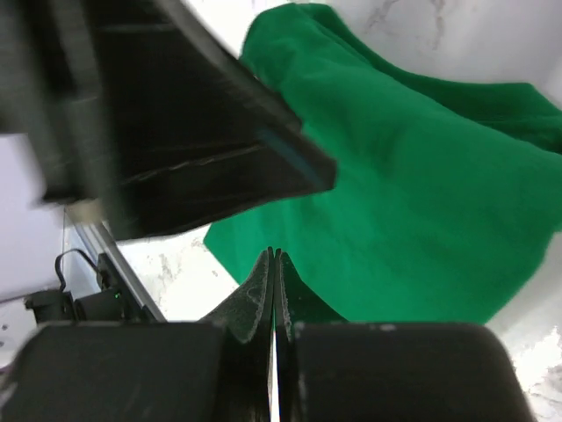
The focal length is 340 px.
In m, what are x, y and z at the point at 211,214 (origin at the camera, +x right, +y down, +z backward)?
(-0.024, 0.001, -0.120)

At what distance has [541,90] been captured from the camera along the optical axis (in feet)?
0.510

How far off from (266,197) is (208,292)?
0.890 feet

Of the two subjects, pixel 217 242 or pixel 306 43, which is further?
pixel 217 242

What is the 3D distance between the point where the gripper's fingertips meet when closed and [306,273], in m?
0.062

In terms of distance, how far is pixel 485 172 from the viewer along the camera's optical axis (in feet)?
0.413

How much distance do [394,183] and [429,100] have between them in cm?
3.9

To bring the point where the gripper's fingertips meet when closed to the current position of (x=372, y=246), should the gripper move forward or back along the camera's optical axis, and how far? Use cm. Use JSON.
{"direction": "forward", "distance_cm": 2.5}

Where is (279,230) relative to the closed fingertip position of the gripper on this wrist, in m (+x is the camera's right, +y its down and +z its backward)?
(0.002, -0.009, -0.069)

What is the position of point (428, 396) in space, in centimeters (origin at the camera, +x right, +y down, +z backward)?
(1.3, 1.6, -3.0)

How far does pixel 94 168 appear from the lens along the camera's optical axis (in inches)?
3.61

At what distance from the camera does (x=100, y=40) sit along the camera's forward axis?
0.080 m

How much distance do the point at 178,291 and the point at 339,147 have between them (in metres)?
0.330

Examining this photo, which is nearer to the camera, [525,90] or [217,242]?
[525,90]

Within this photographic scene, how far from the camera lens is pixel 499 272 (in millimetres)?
130

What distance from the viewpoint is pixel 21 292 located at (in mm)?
758

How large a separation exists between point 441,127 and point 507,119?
0.175ft

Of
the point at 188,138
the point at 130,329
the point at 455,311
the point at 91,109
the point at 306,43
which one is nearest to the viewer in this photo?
the point at 130,329

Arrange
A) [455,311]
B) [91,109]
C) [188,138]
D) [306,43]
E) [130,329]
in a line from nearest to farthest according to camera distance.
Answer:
[130,329], [91,109], [188,138], [455,311], [306,43]

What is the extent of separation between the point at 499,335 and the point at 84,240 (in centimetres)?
68.0

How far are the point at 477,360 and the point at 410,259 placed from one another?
134mm

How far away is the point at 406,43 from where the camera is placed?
0.637 feet

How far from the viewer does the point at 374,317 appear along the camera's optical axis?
0.181 meters

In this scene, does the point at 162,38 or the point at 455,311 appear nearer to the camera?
the point at 162,38

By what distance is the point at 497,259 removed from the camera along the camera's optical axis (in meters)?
0.129

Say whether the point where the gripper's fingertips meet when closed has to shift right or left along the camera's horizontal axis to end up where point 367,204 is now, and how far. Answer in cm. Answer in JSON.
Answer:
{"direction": "right", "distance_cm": 4.5}

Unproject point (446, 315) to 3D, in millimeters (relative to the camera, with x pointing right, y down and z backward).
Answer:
(74, 46, -151)
